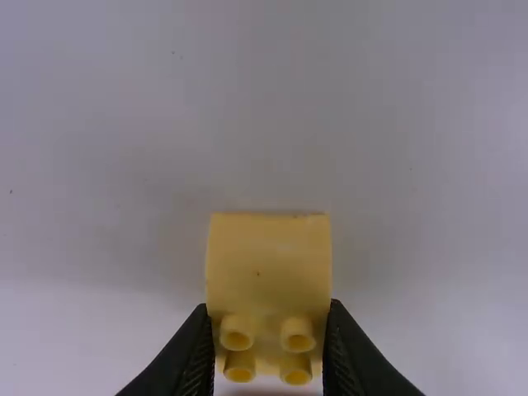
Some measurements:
Up or down from the gripper's aim in the wrist cam: how far to the yellow lego block located at (268, 264)? Measure in mm. -> up: 21 millimeters
